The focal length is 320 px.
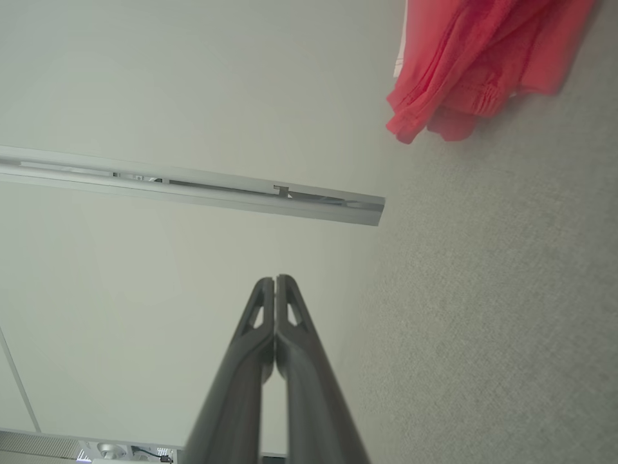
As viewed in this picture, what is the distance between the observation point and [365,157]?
72.0 cm

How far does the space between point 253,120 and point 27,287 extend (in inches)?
30.43

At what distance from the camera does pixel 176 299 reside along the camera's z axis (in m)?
0.824

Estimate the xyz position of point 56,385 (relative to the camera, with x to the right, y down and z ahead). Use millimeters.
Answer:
(-854, 519, 928)

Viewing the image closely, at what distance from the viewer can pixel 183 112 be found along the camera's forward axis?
25.49 inches

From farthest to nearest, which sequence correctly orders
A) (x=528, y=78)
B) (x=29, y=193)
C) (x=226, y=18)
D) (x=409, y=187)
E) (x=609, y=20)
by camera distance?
(x=29, y=193)
(x=226, y=18)
(x=409, y=187)
(x=528, y=78)
(x=609, y=20)

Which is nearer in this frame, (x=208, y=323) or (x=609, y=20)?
(x=609, y=20)

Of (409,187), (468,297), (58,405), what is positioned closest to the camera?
(468,297)

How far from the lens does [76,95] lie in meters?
0.611

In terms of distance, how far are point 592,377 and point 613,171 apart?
9.2 centimetres

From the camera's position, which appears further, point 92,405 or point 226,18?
point 92,405

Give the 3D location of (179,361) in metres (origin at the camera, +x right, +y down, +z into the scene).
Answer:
(-0.405, 0.405, 0.915)

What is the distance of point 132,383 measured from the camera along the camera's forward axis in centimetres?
94.1

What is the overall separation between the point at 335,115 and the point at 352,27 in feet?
0.495

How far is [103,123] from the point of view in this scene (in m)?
0.639

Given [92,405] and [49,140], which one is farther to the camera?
[92,405]

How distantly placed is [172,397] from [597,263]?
115.5cm

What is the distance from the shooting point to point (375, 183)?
74.8cm

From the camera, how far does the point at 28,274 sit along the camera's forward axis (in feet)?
2.488

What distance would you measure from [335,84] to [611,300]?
60.6cm

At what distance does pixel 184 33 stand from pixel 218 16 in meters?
0.071

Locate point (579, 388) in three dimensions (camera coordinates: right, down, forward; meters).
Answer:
(0.122, 0.071, 0.147)

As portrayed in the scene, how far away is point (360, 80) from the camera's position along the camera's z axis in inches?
25.75
